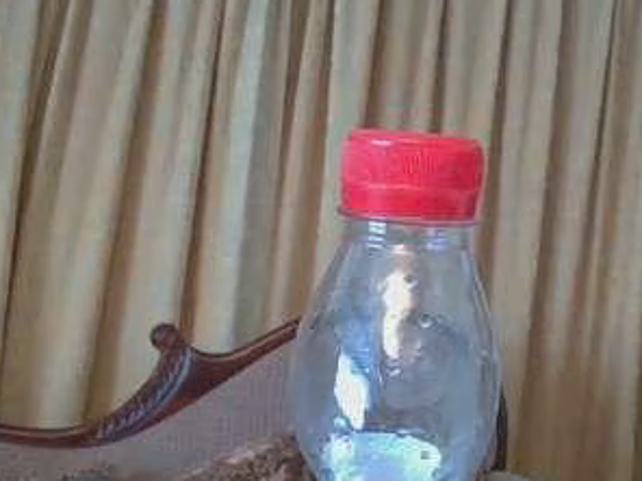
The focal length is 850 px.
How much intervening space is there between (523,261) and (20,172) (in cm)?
147.5

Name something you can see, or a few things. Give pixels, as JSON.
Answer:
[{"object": "bottle", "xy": [395, 369]}]

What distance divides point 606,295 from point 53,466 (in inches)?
67.54

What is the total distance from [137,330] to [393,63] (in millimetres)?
1089

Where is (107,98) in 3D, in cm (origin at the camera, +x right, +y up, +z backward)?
(-60.3, 39.8, -246.3)

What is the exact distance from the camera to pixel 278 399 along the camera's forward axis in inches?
72.69

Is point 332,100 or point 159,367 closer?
point 159,367

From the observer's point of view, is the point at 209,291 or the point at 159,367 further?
the point at 209,291

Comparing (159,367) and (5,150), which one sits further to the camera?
(5,150)

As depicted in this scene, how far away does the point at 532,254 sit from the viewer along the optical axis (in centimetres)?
256.3

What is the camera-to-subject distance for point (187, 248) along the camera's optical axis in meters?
2.429

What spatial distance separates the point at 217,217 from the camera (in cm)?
243.7

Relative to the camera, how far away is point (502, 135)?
2.588 m

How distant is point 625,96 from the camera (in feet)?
8.755

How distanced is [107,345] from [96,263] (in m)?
0.236

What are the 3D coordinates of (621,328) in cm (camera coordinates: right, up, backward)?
(92.3, -27.1, -256.9)

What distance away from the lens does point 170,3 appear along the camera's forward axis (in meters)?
2.507

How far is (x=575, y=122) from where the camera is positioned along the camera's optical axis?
263.3 cm
